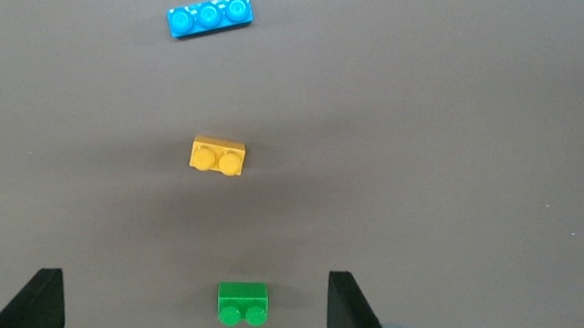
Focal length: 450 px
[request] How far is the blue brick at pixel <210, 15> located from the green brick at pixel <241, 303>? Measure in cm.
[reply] Around 35.5 centimeters.
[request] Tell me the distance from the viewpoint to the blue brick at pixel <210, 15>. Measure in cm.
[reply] Around 49.6 centimeters.
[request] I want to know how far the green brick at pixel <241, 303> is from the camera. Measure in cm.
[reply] Around 56.1 centimeters.
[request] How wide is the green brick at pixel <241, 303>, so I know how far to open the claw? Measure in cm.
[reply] Around 6.4 centimeters.
